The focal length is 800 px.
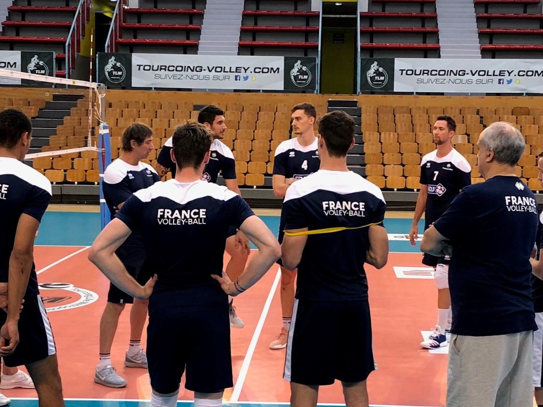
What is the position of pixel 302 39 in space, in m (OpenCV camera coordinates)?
(0.97, -4.98, 24.45)

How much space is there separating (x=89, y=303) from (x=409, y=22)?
61.5 feet

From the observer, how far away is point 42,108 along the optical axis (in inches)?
801

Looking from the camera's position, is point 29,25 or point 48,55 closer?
point 48,55

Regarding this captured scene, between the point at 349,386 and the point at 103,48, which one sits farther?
the point at 103,48

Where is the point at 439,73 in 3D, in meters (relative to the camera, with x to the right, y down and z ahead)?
(4.18, -3.22, 19.74)

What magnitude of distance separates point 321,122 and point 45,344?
5.67ft

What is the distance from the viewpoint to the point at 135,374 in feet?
20.3

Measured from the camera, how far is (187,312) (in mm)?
3564

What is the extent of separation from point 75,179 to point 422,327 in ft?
37.4

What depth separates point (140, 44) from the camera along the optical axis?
78.0 feet

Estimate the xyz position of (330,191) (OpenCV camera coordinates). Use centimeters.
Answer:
(28, -6, 369)

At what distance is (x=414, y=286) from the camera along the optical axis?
31.9 feet

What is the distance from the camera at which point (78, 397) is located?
563 cm

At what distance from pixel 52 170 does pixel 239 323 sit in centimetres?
1157

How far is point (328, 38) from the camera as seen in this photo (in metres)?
26.3

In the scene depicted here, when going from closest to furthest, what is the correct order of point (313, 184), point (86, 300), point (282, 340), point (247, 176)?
1. point (313, 184)
2. point (282, 340)
3. point (86, 300)
4. point (247, 176)

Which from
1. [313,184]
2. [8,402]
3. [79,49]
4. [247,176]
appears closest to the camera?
[313,184]

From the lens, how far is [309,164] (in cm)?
691

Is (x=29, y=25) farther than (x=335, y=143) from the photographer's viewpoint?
Yes

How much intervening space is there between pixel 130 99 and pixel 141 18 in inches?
243

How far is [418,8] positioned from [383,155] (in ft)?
30.3

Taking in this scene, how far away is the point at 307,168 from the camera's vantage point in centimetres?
691
